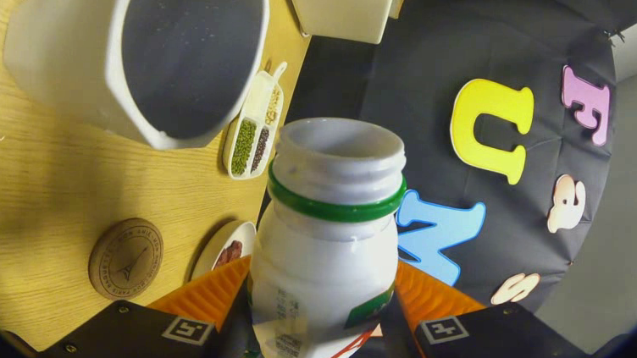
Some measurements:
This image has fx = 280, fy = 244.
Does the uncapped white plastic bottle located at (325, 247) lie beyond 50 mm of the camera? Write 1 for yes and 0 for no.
1
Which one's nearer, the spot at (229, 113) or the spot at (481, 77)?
The spot at (229, 113)
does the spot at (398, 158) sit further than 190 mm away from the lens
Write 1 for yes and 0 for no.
0
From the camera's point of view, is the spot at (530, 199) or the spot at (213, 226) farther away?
The spot at (530, 199)
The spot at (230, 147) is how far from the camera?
347 mm
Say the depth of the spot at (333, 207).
78 mm
